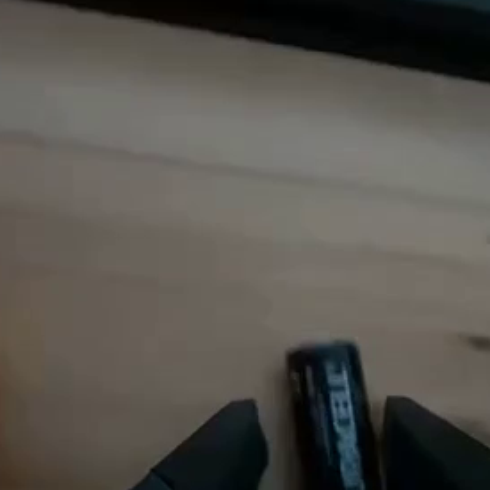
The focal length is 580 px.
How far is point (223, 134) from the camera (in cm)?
11.4
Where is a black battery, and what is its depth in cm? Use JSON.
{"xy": [334, 439], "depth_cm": 9.7}
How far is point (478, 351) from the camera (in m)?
0.109
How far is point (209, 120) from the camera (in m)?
0.115
